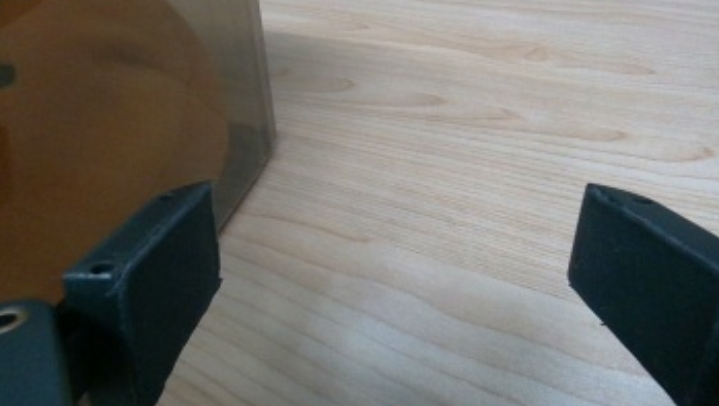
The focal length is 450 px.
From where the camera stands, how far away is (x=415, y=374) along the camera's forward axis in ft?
0.454

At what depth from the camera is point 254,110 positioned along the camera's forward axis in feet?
0.600

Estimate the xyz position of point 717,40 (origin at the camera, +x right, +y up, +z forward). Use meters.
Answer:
(0.199, 0.090, 0.248)

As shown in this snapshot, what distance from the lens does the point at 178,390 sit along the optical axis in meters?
0.139

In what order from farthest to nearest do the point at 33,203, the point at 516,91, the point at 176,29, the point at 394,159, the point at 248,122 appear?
the point at 516,91 > the point at 394,159 > the point at 248,122 > the point at 176,29 > the point at 33,203

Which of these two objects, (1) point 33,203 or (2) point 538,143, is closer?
(1) point 33,203

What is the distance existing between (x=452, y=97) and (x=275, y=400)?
163mm

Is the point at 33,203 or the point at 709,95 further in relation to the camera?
the point at 709,95

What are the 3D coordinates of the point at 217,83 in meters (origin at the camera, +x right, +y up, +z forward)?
(-0.050, 0.043, 0.156)

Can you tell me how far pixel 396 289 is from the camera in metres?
0.158

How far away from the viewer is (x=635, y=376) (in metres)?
0.134

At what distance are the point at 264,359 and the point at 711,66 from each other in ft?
0.852

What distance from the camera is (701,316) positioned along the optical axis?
6.8 cm

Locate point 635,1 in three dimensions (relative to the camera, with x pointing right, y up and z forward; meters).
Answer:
(0.176, 0.129, 0.283)

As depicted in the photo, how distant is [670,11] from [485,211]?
20.8cm

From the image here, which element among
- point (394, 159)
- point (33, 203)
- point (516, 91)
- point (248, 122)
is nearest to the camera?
point (33, 203)

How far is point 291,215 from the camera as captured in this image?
0.183m

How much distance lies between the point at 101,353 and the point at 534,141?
18.8 centimetres

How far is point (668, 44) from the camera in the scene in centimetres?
24.8

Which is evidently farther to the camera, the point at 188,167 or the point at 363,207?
the point at 363,207

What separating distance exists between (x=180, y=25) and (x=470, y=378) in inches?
5.46

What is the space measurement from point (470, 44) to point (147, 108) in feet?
0.640

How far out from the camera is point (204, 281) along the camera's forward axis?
8.8 centimetres
